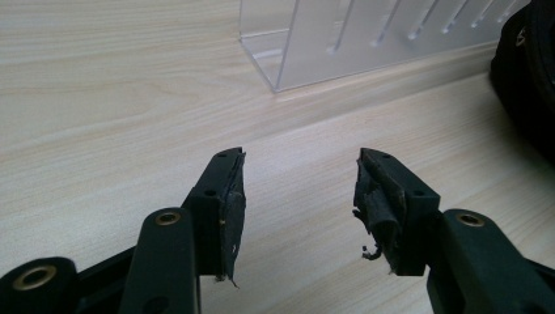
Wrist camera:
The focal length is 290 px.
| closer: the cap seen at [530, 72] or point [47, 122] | point [47, 122] |
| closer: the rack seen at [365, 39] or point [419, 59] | the rack seen at [365, 39] |
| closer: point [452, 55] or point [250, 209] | point [250, 209] |
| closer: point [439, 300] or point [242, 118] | point [439, 300] |
